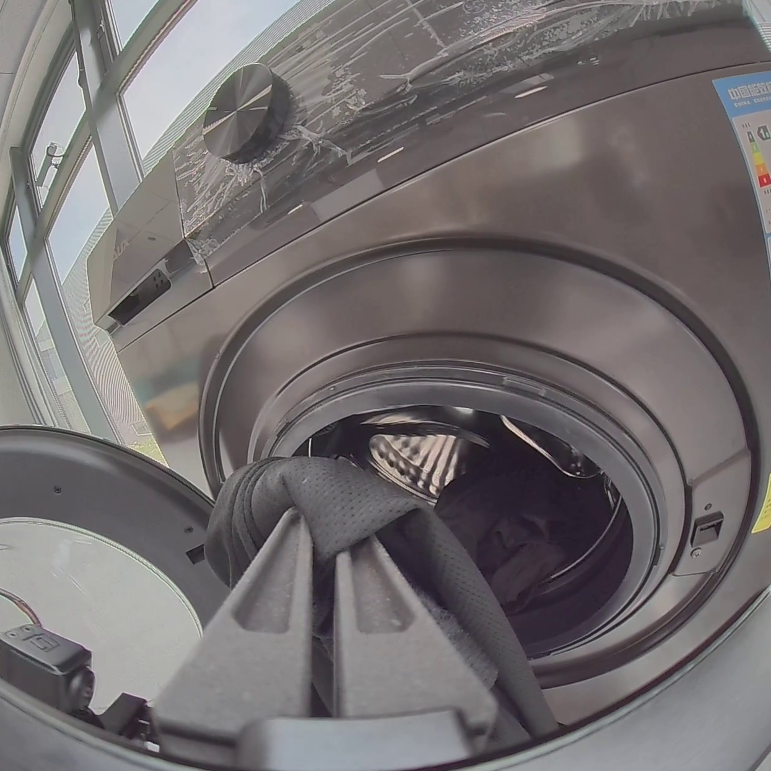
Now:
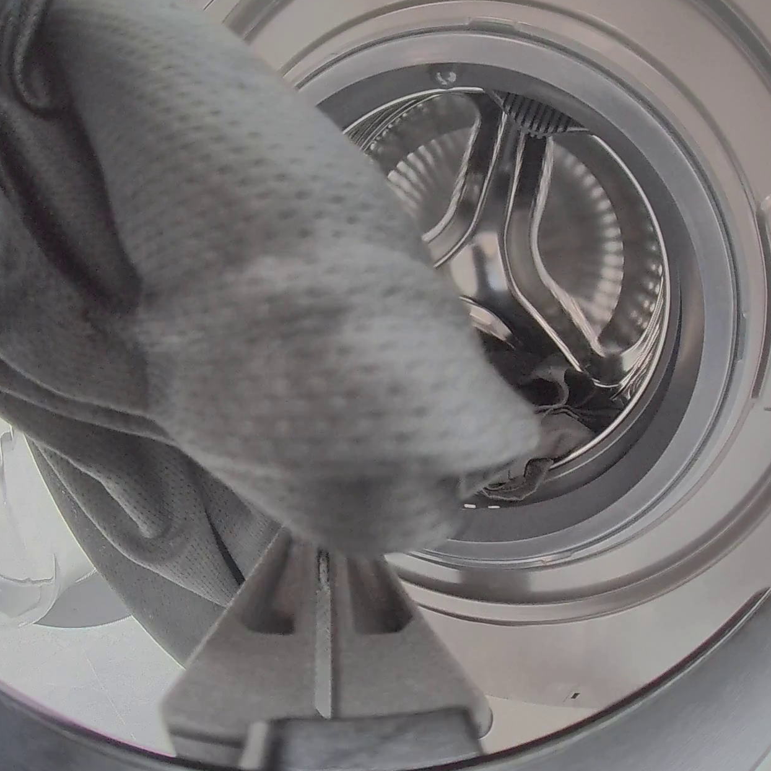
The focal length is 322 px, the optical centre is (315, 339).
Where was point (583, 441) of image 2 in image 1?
[558, 566]
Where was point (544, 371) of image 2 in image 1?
[530, 516]
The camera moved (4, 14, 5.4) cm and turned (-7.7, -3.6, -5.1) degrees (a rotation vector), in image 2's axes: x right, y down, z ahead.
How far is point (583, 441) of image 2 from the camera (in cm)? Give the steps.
Match in image 1: (558, 566)
Lens distortion: too large to triangulate
Estimated depth ≈ 19.5 cm
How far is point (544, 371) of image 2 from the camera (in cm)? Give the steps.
Match in image 1: (530, 516)
Lens distortion: too large to triangulate
Estimated depth ≈ 22.5 cm
